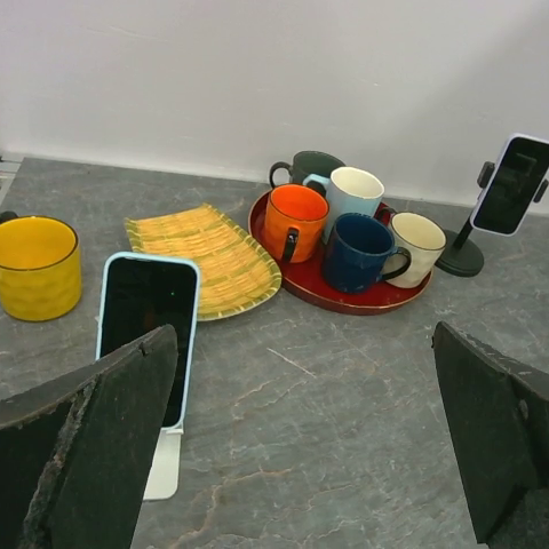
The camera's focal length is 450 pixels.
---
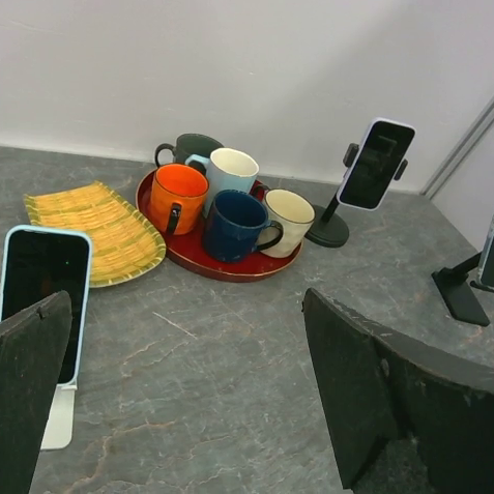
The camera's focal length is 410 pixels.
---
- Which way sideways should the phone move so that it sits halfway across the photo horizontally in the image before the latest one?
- left
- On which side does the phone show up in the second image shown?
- right
